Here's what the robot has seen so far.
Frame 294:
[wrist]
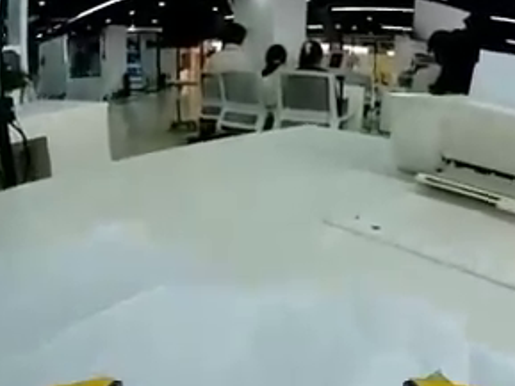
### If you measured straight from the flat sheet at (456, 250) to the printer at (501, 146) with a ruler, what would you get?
The actual distance between the flat sheet at (456, 250) and the printer at (501, 146) is close to 29.8 cm.

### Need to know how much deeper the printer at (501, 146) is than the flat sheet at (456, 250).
The additional distance from the camera to the printer at (501, 146), beyond the flat sheet at (456, 250), is 17.0 cm.

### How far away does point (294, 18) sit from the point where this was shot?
By my estimate, point (294, 18) is 541.4 cm from the camera.

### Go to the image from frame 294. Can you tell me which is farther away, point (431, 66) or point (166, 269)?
Between point (431, 66) and point (166, 269), the one lying at greater depth is point (431, 66).

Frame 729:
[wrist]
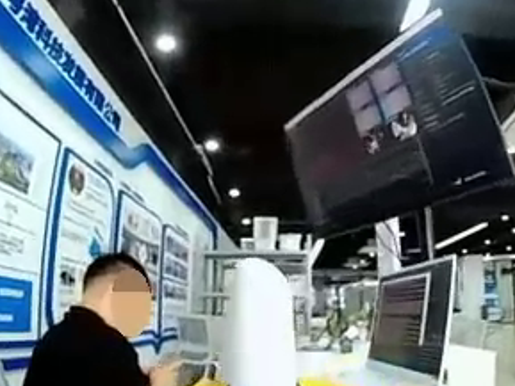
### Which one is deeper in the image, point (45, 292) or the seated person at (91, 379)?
Of the seated person at (91, 379) and point (45, 292), the one sitting further away is point (45, 292).

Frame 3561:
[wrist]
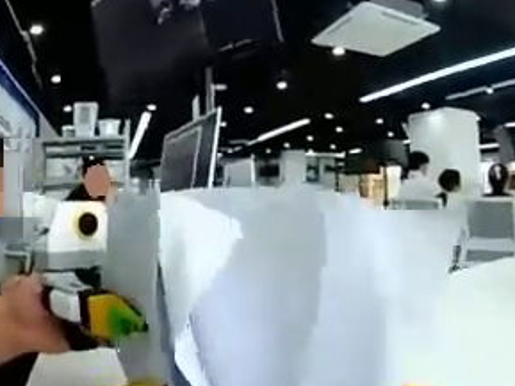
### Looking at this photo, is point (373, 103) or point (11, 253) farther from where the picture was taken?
Of the two, point (373, 103) and point (11, 253), the farther is point (373, 103).

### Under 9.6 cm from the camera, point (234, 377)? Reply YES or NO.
YES

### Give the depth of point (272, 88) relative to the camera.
The camera sees point (272, 88) at a depth of 528.6 cm.

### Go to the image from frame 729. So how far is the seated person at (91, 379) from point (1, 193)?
The segment joining the seated person at (91, 379) and point (1, 193) has a length of 104.0 cm.

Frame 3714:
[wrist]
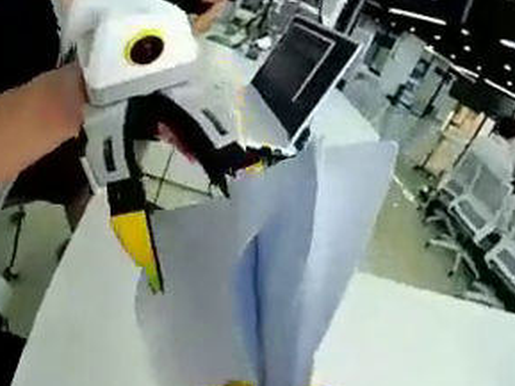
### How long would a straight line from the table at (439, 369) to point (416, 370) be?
The table at (439, 369) and point (416, 370) sit about 6.4 cm from each other.

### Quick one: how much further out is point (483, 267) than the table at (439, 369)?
Along the depth axis, point (483, 267) lies beyond the table at (439, 369) by 200.6 cm.

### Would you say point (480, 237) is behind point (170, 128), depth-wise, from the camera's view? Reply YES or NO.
YES

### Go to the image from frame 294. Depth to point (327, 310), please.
The distance between the lens and point (327, 310) is 27.5 cm.

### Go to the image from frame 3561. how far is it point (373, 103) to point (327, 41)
The straight-line distance between point (373, 103) and point (327, 41) is 232.1 cm.

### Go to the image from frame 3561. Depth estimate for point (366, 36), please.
The range from the camera to point (366, 36) is 325.0 cm.

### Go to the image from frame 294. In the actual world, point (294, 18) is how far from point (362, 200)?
The real-world distance between point (294, 18) and point (362, 200) is approximately 563.3 cm.

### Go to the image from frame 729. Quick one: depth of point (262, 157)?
Point (262, 157) sits 426.7 cm from the camera.

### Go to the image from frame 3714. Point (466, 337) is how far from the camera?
The z-distance from the camera to point (466, 337) is 68.2 cm.

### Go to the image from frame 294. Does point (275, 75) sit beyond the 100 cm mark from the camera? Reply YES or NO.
YES

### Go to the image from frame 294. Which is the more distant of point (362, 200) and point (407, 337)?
From the camera's viewpoint, the farther of point (362, 200) and point (407, 337) is point (362, 200).

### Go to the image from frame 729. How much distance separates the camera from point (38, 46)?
The camera depth at point (38, 46) is 159.7 cm.

